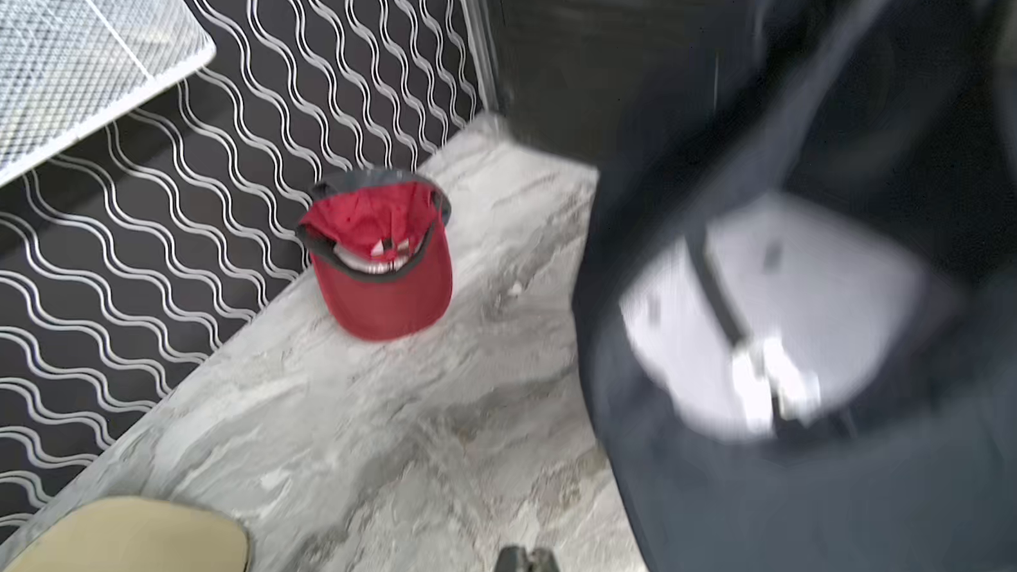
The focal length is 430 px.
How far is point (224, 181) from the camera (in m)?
0.548
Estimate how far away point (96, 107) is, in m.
0.335
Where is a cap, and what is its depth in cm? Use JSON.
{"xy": [370, 229], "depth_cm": 60.8}
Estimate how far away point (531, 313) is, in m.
0.559
